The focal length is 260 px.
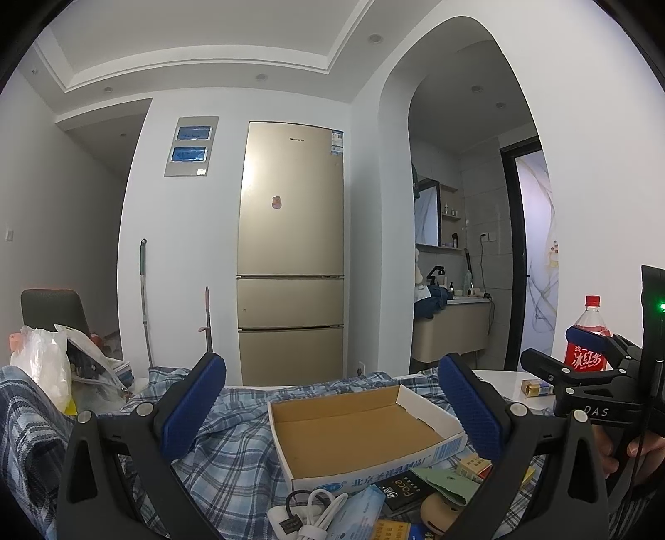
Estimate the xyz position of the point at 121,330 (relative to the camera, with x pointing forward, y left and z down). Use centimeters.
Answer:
(131.2, 147.6, 35.3)

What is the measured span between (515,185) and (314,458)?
2.361 meters

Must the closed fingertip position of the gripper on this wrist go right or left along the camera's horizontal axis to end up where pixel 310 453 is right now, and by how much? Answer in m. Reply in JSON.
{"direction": "left", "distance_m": 0.029}

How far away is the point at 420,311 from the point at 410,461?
1401mm

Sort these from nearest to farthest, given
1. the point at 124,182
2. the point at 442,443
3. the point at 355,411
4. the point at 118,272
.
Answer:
the point at 442,443 → the point at 355,411 → the point at 118,272 → the point at 124,182

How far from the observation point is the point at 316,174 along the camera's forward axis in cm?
123.2

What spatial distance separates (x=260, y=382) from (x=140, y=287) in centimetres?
106.6

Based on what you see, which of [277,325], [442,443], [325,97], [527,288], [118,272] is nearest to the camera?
[442,443]

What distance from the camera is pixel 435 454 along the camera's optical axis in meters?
0.242

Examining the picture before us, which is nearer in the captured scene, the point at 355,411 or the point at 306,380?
the point at 355,411

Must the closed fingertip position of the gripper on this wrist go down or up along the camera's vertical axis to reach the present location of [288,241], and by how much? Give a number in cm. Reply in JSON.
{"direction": "up", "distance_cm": 21.8}

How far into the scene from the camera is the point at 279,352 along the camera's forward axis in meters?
1.194

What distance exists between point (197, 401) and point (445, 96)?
7.122ft

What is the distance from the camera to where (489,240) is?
197.9 cm

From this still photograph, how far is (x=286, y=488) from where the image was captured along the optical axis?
8.34 inches

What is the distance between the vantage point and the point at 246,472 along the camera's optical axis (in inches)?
9.02

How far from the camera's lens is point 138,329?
1361 millimetres

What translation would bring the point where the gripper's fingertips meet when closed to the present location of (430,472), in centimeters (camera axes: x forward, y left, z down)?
(8.3, -11.2, 18.3)

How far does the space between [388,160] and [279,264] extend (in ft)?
3.115

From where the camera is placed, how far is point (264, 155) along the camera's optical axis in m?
1.142

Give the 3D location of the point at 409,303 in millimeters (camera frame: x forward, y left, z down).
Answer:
(1512, -469, 138)

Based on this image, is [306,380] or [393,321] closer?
[306,380]

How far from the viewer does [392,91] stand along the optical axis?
1356mm

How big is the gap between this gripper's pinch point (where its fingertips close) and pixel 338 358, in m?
1.218

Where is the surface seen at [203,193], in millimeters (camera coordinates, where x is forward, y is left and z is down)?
(1505, 869, -586)

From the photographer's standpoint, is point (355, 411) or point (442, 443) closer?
point (442, 443)

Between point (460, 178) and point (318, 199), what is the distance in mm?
1839
